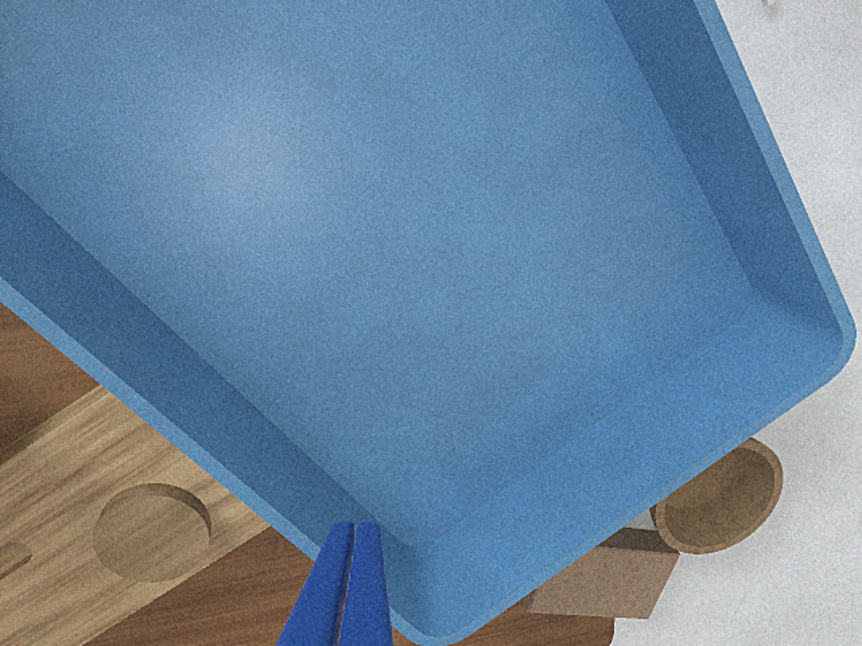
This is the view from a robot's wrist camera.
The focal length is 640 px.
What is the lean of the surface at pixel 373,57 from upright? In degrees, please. 90
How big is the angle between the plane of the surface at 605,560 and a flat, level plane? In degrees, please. 0
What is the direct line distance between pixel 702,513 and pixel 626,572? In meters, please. 0.04
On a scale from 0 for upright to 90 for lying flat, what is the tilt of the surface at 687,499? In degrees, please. 90
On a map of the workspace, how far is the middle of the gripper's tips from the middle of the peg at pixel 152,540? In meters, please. 0.10
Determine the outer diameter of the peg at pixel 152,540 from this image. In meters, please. 0.04
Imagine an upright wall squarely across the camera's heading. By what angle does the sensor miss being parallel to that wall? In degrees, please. 65
